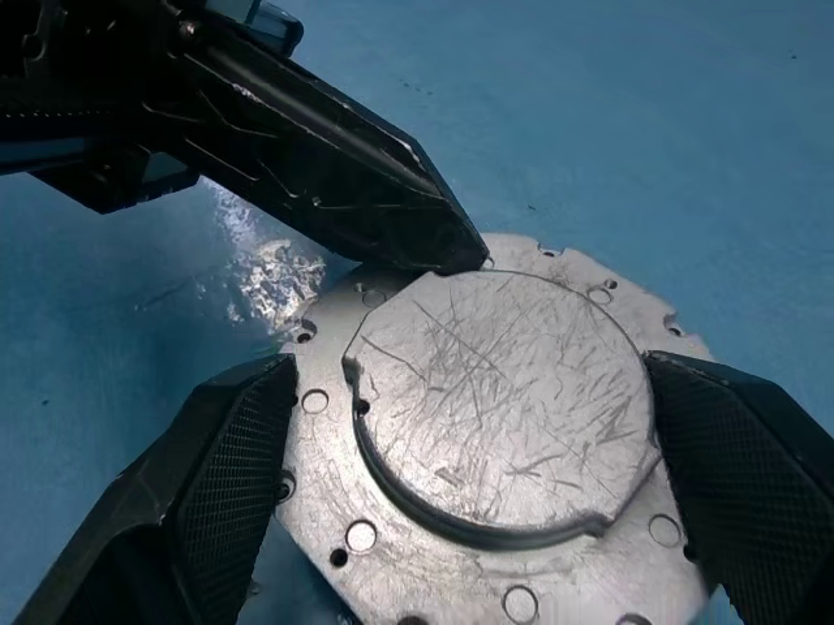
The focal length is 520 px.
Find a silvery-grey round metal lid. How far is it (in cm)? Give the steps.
Location: (502, 419)
Edge pixels: (355, 426), (649, 389)
Apparent size = √((649 − 355)² + (426 − 389)²) = 296 px
Real size ≈ 5.4 cm
Distance = focal length × real size ÷ apparent size = 520 × 5.4 ÷ 296 = 9.5 cm
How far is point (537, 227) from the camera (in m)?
0.187
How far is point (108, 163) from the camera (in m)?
0.105
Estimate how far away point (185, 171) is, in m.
0.120
